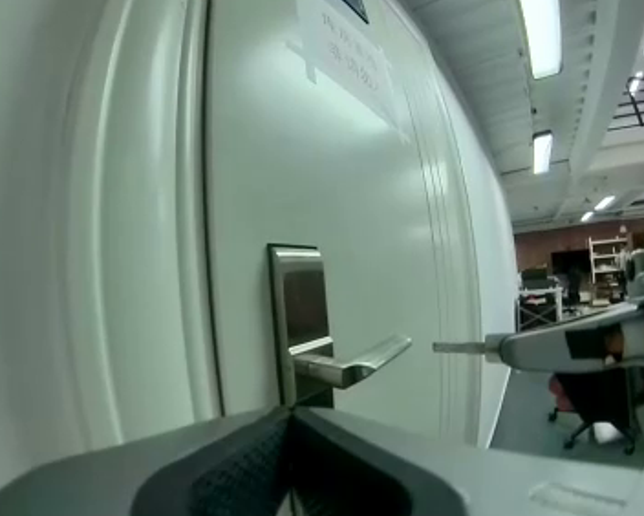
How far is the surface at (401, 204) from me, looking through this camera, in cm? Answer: 50.1 cm from the camera.
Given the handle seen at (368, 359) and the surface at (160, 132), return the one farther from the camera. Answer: The handle seen at (368, 359) is the farther one.
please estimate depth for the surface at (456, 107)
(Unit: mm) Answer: 1303 mm, roughly.
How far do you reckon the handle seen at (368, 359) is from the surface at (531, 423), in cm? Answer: Estimated: 199.7 cm.
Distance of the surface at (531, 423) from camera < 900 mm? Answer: No.
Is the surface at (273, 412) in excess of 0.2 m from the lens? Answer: No.
